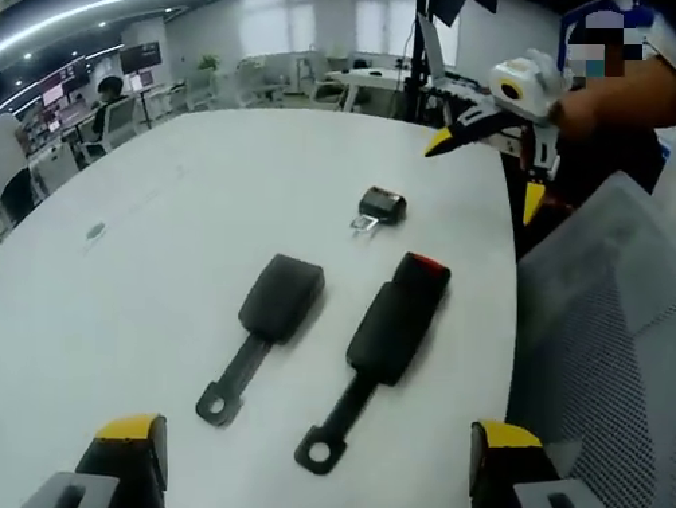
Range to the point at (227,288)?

25.3 centimeters

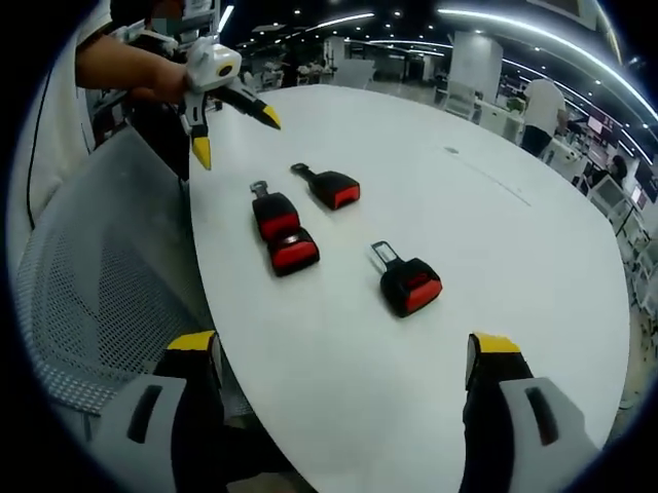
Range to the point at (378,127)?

56.9 centimeters

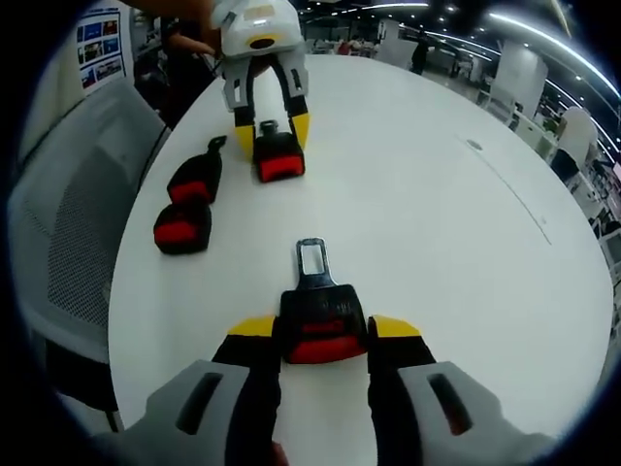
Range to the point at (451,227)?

19.3 centimeters

